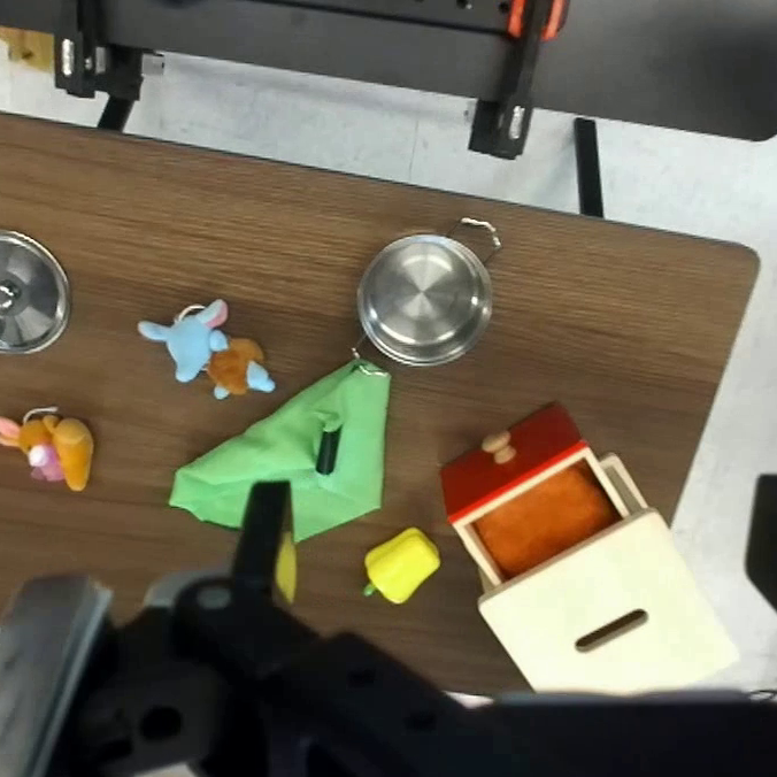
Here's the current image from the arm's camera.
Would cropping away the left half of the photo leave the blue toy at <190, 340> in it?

no

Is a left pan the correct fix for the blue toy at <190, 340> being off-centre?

yes

